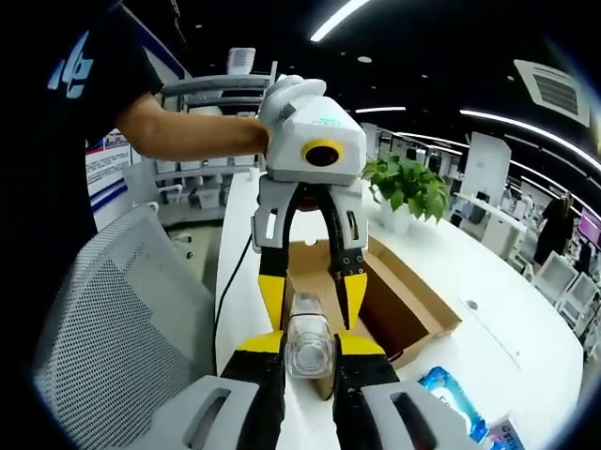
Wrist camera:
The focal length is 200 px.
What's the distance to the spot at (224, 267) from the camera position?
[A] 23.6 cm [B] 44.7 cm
B
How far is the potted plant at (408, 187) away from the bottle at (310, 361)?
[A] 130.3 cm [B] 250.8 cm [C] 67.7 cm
C
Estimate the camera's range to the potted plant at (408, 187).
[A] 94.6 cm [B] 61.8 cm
B
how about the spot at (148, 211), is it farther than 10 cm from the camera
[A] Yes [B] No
A
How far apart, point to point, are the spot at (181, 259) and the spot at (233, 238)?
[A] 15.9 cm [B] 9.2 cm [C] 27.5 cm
C
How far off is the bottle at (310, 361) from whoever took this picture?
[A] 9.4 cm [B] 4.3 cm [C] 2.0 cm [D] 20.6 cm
A
